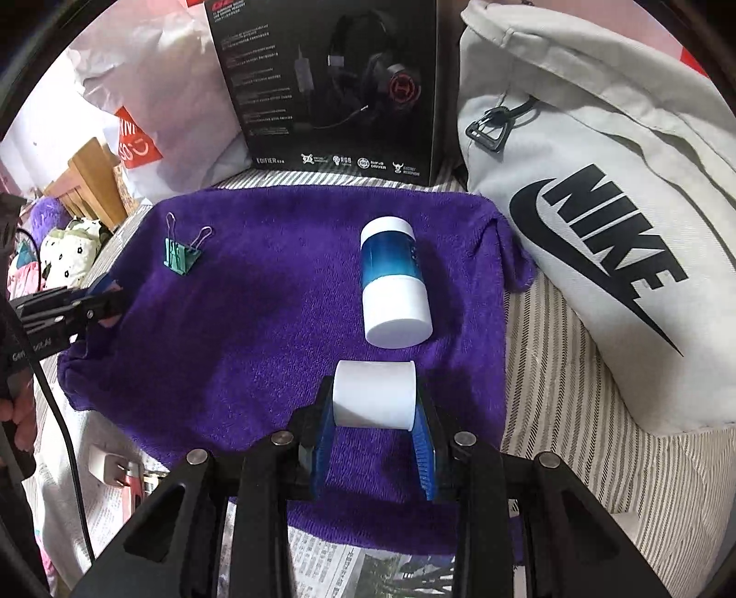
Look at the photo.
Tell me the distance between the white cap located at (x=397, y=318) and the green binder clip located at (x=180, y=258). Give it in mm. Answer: ~199 mm
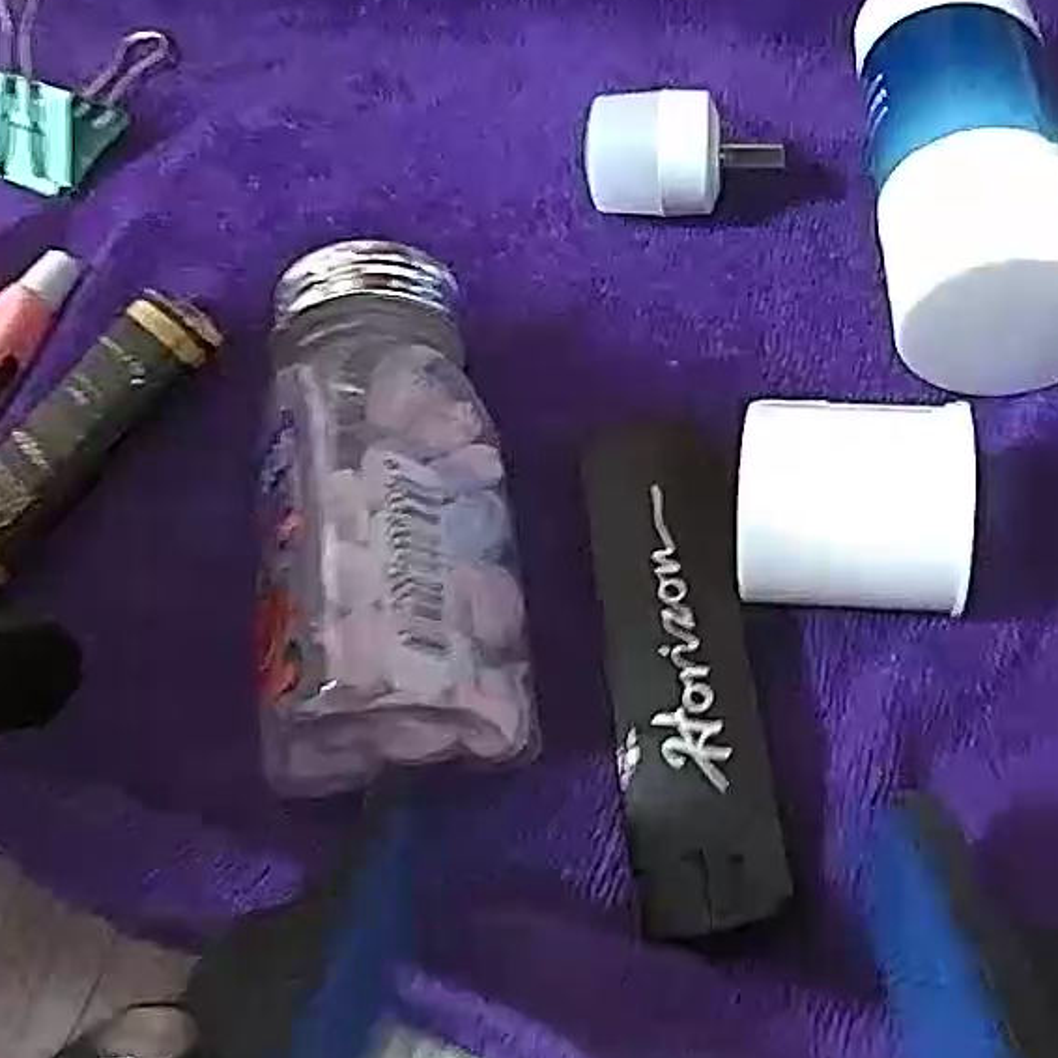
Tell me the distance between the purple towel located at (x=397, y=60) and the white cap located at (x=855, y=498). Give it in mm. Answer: ~164 mm
